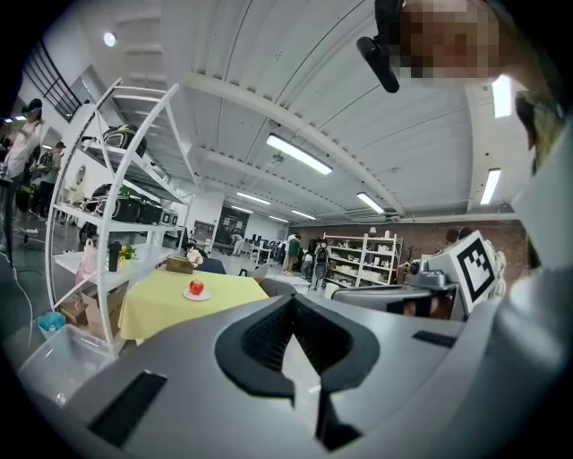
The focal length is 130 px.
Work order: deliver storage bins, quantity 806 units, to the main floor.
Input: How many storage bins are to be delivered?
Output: 806 units
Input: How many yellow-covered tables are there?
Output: One
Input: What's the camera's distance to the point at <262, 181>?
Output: approx. 4.06 m
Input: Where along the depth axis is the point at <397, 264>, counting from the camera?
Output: approx. 3.31 m
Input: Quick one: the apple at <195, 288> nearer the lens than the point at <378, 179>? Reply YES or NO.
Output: YES
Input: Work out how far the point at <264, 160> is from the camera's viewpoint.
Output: approx. 2.94 m
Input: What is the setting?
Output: A large indoor workspace
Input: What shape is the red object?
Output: The red object is round.
